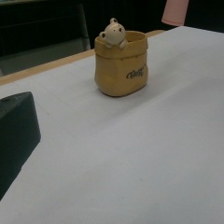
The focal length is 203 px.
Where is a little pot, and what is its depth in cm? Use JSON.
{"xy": [121, 62], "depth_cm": 27.6}
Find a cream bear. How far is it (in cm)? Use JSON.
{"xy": [112, 34], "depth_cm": 24.9}
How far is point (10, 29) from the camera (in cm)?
149.6
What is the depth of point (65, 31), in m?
1.746
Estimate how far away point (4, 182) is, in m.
0.065
